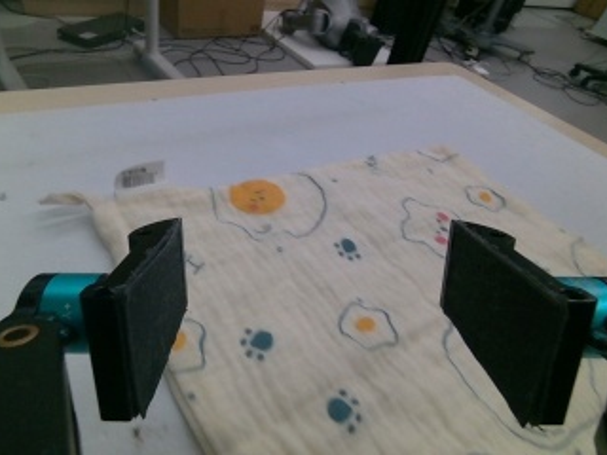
measured distance the surface at 473,182 to the cloth at 348,313 = 0.19 m
measured distance the surface at 27,61 to the small white tag at 139,175 = 1.86 m
measured distance the surface at 238,42 to the surface at 397,387 = 2.39 m
measured distance the surface at 446,353 to the surface at 54,241 = 0.21 m
the cloth at 348,313 distance from viewpoint = 0.21 m
distance from camera to the surface at 473,182 = 0.34 m
